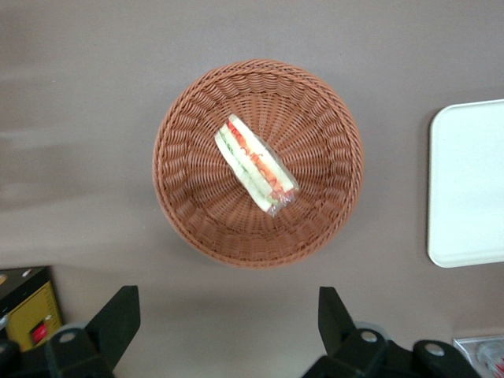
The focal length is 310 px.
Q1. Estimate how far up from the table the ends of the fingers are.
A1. 327 millimeters

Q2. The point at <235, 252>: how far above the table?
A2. 42 millimeters

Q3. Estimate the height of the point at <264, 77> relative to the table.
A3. 43 millimeters

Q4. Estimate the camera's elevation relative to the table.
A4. 475 millimeters

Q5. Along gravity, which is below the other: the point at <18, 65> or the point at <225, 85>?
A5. The point at <18, 65>

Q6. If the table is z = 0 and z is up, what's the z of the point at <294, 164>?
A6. 18 millimeters

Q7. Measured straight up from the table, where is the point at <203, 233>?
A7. 35 millimeters

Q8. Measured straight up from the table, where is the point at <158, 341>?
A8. 0 millimeters

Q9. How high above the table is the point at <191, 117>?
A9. 29 millimeters

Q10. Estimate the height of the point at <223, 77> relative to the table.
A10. 56 millimeters

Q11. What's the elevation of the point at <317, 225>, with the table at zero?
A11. 36 millimeters

